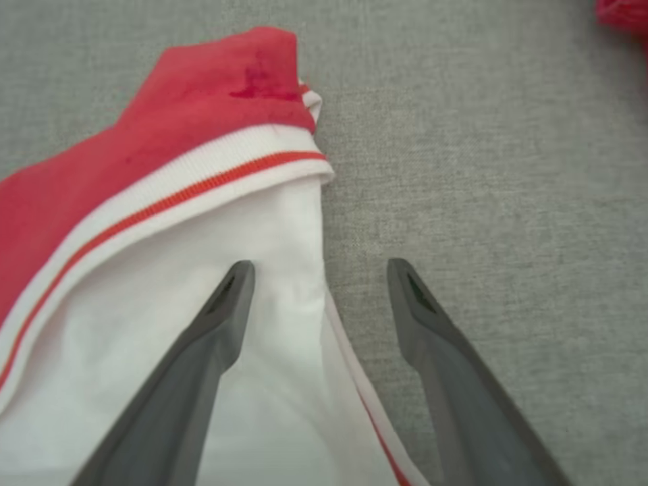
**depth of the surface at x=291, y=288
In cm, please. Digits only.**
10.2

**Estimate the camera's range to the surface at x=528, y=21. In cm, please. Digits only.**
13.8

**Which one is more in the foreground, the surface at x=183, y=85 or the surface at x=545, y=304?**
surface at x=183, y=85

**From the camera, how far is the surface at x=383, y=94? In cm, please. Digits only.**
12.9

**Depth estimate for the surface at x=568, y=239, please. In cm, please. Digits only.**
11.5

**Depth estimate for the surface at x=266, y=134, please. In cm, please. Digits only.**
8.9

